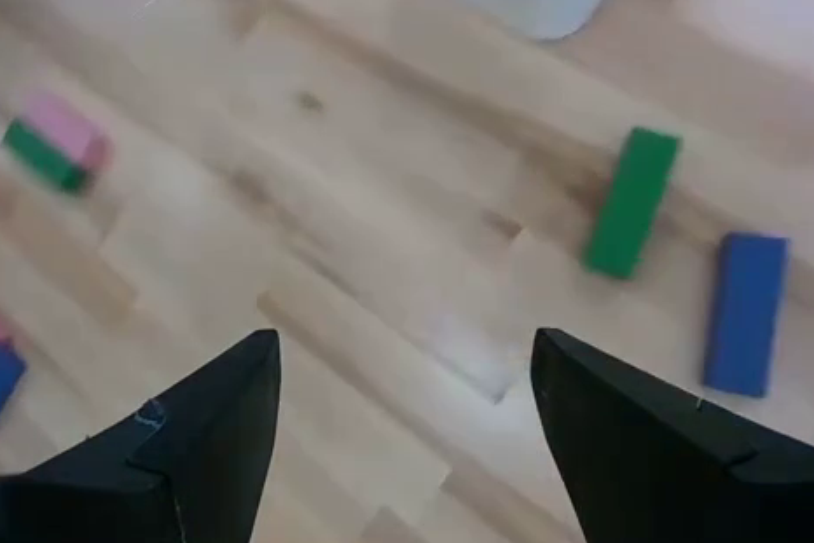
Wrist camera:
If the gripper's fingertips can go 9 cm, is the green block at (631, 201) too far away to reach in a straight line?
Yes
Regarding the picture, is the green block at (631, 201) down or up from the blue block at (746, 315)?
Up
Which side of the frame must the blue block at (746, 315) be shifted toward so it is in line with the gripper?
Left
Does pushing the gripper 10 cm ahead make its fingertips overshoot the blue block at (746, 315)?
No
